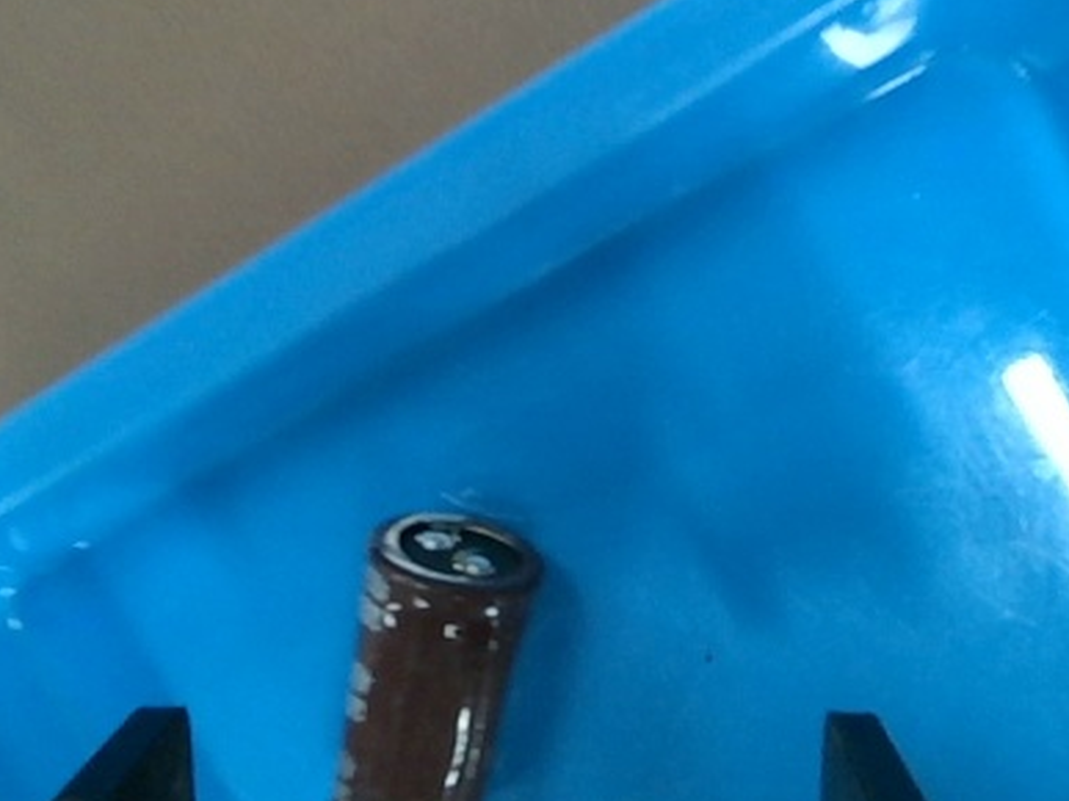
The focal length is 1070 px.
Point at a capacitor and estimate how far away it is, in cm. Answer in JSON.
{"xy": [426, 713], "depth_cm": 17.5}
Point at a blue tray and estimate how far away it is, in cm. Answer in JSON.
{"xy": [595, 158], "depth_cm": 14.6}
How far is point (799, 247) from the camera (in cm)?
17.1
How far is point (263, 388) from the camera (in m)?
0.172
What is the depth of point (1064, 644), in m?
0.177
